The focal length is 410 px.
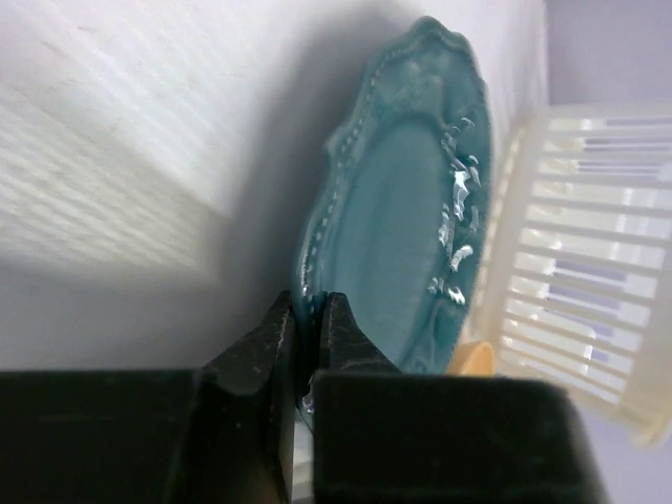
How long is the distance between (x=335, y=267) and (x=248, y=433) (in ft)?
0.328

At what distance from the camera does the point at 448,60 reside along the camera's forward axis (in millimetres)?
177

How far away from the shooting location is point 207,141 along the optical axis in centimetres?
11.2

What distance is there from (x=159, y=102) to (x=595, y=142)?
1.196ft

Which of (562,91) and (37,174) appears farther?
(562,91)

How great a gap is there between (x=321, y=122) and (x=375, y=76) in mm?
24

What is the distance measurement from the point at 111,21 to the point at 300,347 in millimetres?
95

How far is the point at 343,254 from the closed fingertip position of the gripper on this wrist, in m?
0.026

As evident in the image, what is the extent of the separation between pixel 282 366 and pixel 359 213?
0.088 meters

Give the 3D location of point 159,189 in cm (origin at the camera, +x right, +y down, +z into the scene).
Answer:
(-4.2, -1.7, 10.3)

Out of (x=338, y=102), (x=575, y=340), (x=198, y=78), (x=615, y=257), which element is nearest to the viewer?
(x=198, y=78)

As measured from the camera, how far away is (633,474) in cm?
81.0

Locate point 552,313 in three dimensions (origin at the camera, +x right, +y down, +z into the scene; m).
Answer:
(0.190, 0.049, 0.346)

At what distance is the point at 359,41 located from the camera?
158 mm

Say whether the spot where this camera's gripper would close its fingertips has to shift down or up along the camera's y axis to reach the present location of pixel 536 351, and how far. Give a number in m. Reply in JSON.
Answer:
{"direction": "down", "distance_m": 0.070}

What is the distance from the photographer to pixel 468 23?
0.794ft

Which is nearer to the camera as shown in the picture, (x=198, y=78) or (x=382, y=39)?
(x=198, y=78)

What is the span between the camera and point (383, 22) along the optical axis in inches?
6.68

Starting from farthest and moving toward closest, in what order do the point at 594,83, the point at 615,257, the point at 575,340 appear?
the point at 594,83
the point at 575,340
the point at 615,257

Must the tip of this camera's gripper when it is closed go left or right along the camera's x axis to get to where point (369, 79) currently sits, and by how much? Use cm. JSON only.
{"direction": "right", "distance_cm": 1.9}

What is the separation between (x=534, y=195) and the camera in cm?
35.8

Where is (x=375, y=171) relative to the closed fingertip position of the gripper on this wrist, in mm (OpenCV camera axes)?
(25, -52, 23)

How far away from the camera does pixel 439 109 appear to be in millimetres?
194

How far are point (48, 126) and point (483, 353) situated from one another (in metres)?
0.349

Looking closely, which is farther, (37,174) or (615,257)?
(615,257)

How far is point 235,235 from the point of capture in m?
0.127

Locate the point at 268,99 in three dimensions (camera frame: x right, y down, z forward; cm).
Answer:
(-1.8, -4.8, 12.7)
